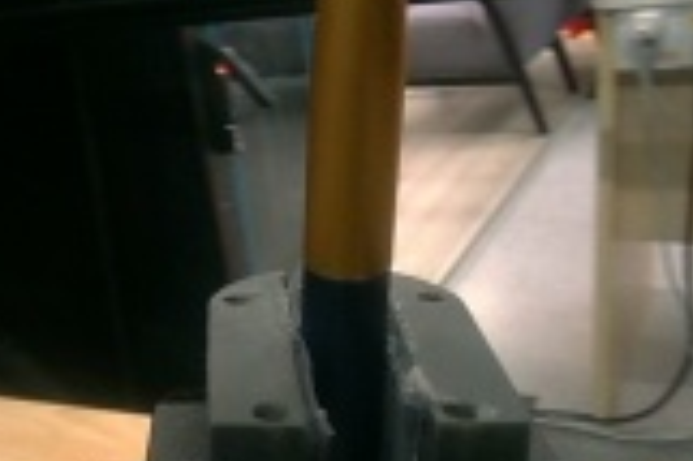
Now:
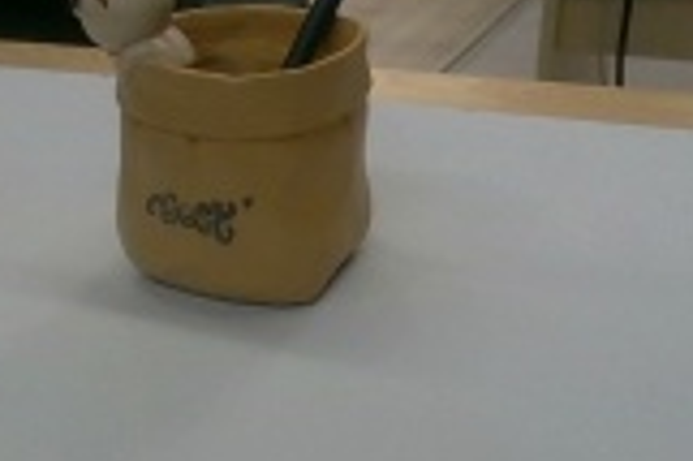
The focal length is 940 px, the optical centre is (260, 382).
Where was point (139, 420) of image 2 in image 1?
out of view
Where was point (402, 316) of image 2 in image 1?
out of view
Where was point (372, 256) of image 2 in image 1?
out of view
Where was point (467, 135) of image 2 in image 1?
out of view
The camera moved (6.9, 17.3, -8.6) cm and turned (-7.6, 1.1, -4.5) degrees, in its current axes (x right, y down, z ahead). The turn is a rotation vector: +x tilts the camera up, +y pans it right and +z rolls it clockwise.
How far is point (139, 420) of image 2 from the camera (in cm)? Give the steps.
Same point in image 1: out of view, so can't triangulate
Depth by eye ~ 26.0 cm
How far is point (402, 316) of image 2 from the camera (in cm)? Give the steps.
Same point in image 1: out of view, so can't triangulate
Depth by eye ~ 29.1 cm
